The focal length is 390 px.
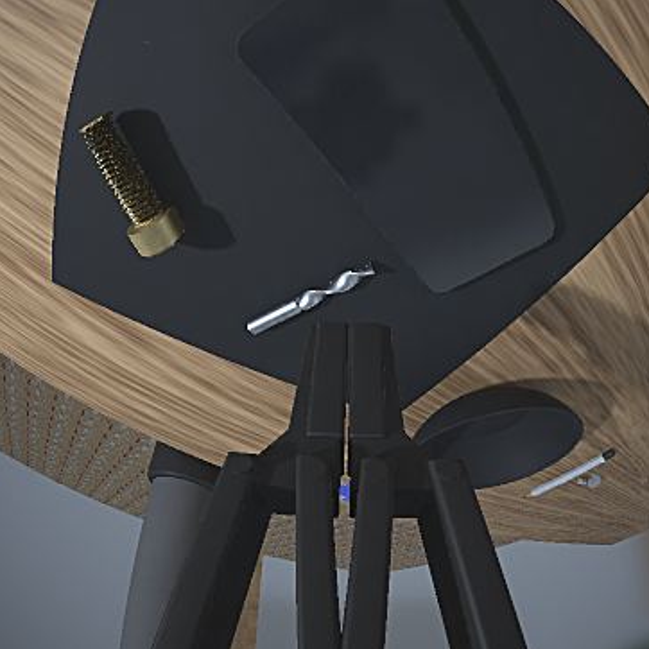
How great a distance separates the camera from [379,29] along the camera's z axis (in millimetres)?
102

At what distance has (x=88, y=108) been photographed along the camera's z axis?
0.131m

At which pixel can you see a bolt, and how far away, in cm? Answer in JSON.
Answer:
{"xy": [133, 190], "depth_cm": 14.3}

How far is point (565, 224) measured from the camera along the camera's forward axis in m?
0.158

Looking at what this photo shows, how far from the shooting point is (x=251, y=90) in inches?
5.04

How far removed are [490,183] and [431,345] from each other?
10.8cm

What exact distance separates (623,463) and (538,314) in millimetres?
362

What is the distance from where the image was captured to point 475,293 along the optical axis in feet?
0.632

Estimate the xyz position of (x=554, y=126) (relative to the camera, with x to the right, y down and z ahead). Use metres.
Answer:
(0.093, -0.080, 0.125)

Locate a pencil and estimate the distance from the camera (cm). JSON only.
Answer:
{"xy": [572, 472], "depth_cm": 36.9}

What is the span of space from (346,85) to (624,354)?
25.7 centimetres

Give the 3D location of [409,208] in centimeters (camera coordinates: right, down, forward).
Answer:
(3.4, -4.7, 15.2)

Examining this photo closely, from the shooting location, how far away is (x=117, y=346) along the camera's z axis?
0.810ft

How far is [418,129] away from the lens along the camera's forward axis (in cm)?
12.8

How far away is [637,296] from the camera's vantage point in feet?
0.607

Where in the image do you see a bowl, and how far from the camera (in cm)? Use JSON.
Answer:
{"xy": [501, 436], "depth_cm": 29.1}

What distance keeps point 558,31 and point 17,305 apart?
35.1 cm
